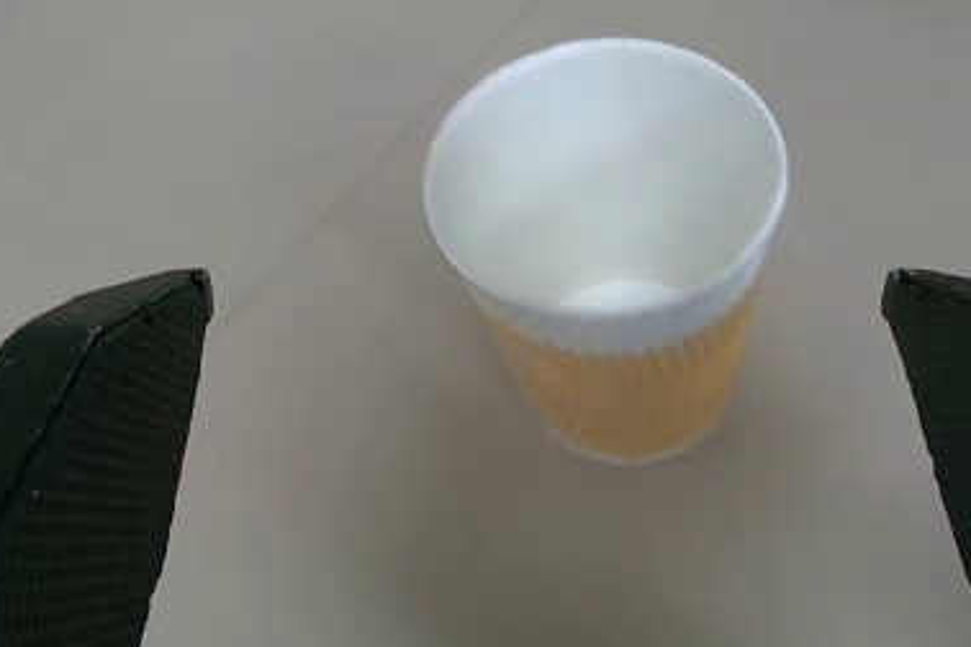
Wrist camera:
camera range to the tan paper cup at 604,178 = 24.1 cm
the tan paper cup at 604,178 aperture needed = 6.7 cm
